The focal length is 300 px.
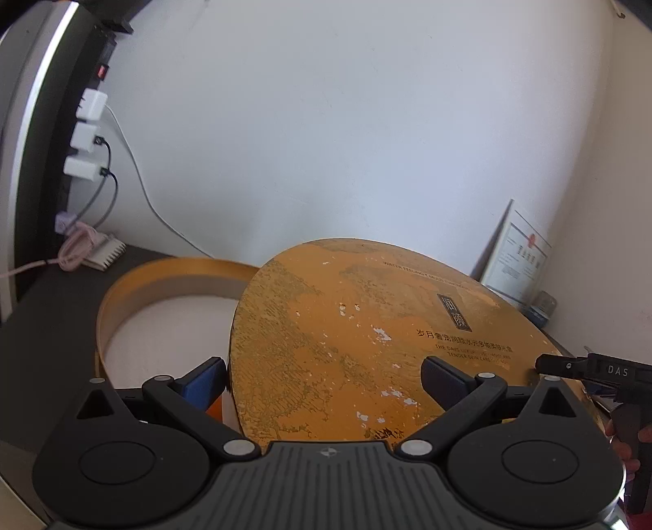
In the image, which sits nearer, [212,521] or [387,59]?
[212,521]

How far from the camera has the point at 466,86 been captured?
1.870 ft

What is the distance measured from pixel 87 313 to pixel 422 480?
435mm

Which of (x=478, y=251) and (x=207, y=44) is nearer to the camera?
(x=207, y=44)

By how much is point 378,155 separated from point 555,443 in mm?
642

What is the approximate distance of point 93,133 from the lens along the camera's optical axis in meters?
0.315

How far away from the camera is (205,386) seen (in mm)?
110

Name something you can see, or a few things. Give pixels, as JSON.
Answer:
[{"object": "round orange lid", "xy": [367, 338]}]

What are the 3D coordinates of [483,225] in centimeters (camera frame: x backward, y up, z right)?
(-79.9, 18.0, 45.4)

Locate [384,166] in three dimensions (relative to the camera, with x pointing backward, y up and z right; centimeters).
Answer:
(-62.1, 26.3, 12.1)

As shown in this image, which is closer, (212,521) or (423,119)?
(212,521)

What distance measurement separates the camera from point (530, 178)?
2.544 ft

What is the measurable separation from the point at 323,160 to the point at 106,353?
1.676 feet

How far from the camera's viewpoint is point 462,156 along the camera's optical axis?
26.20 inches

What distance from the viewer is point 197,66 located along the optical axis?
1.322ft

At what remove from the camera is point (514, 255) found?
2.845 ft

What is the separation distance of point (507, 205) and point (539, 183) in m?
0.189

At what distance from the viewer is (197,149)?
48.4 cm
